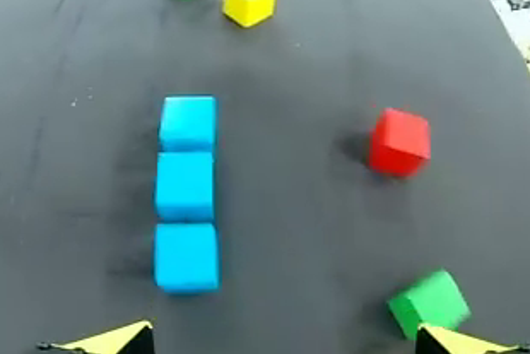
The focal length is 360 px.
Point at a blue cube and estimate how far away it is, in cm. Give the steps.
Location: (185, 250)
Opposite edges: (187, 224), (187, 293)
Size in pixels = 293 - 224 = 69 px
True size: about 3.5 cm
Depth = focal length * true size / size in pixels = 360 * 3.5 / 69 = 18.3 cm
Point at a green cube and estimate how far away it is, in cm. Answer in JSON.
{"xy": [431, 301], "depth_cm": 18.1}
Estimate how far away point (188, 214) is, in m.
0.193
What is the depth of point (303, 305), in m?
0.201
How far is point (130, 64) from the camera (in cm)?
24.8
